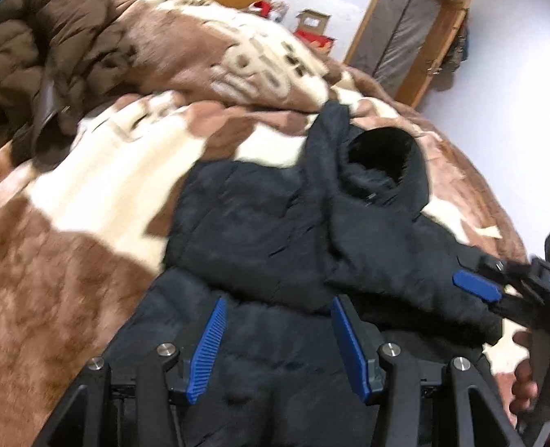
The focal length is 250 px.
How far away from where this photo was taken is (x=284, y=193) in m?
0.287

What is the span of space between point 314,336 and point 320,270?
65 millimetres

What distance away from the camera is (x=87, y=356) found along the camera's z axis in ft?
0.494

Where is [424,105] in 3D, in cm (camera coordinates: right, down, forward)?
(167.7, -134.8, 223.8)

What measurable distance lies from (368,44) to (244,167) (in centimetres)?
296.6

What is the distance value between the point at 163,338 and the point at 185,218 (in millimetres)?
125

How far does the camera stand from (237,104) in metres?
0.542

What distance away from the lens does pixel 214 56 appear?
0.448 metres

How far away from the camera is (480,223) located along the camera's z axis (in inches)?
21.52

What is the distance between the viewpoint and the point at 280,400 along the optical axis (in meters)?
0.161

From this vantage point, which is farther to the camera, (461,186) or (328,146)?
(461,186)

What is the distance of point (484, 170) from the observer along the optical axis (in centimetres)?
132.8

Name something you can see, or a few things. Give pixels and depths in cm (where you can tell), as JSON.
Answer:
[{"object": "brown puffer coat", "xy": [36, 61]}, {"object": "black jacket", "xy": [264, 240], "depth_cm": 25.2}, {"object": "brown-and-cream blanket", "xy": [56, 264]}]

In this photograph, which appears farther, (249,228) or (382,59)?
(382,59)

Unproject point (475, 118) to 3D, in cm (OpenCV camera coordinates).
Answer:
(165.4, -89.8, 145.0)

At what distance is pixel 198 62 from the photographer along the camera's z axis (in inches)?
17.55

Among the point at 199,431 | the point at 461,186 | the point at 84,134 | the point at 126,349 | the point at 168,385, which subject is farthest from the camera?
the point at 461,186

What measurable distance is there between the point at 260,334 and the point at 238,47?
56.0 cm
